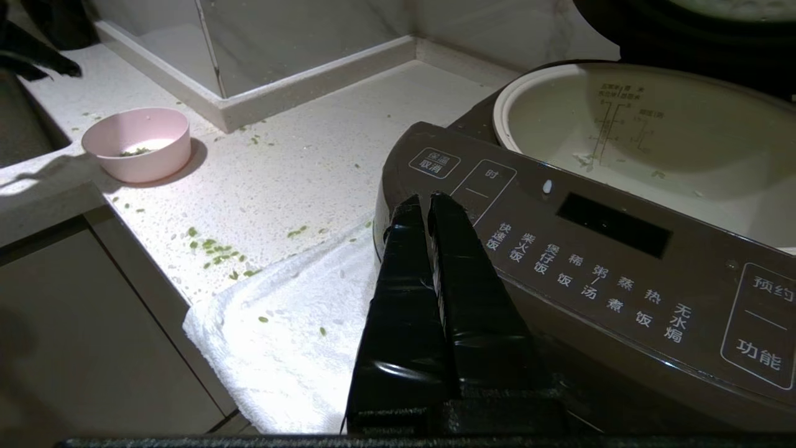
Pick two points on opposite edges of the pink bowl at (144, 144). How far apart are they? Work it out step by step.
Physical size: about 12.2 cm
Edges: (87, 151), (189, 140)
Size in the image = sqrt((189 - 87)^2 + (151 - 140)^2) = 103 px
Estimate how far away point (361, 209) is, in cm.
47.0
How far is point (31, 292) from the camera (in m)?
0.524
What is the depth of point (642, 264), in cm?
15.5
